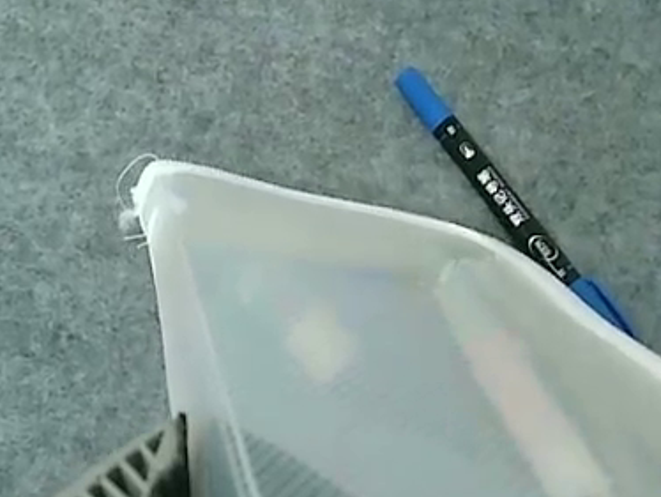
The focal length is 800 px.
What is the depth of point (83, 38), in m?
0.320
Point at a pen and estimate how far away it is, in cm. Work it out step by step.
Location: (504, 197)
Edges: (398, 75), (597, 312)
Size in pixels = √((597 − 398)² + (312 − 75)²) = 309 px
Actual size ≈ 11.8 cm
Distance = focal length × actual size / size in pixels = 800 × 11.8 / 309 = 30.6 cm
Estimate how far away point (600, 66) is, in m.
0.319
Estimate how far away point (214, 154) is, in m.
0.309
